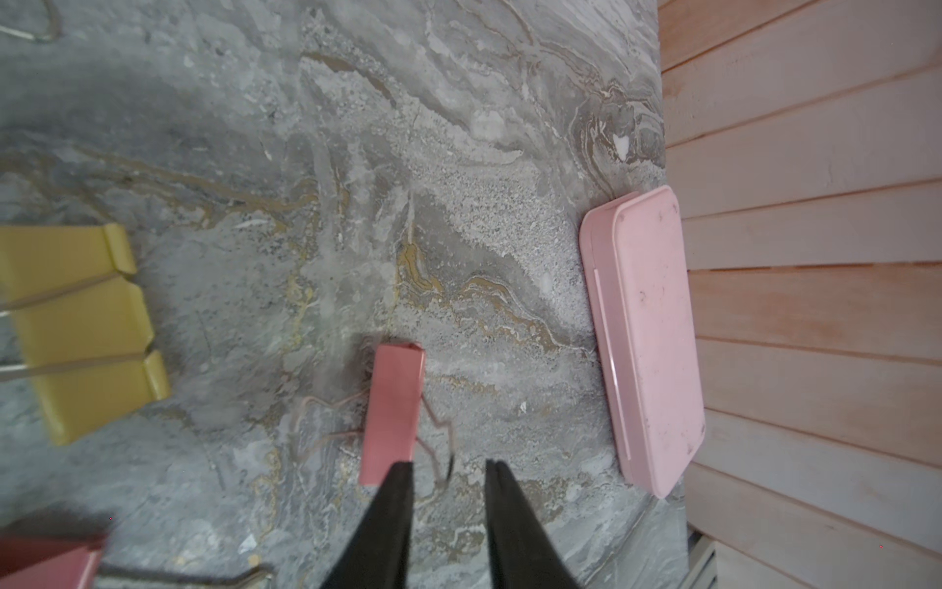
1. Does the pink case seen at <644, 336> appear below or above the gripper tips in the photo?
above
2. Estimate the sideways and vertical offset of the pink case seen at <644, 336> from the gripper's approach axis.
right: 5.0 inches, down: 1.4 inches
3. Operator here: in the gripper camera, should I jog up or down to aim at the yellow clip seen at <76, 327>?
up
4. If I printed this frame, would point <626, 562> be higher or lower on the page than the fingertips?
lower
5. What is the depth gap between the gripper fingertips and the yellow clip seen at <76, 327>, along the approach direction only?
0.4 inches
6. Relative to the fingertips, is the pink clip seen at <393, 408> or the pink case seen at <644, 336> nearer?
the pink clip
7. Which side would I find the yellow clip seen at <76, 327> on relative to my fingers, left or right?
left
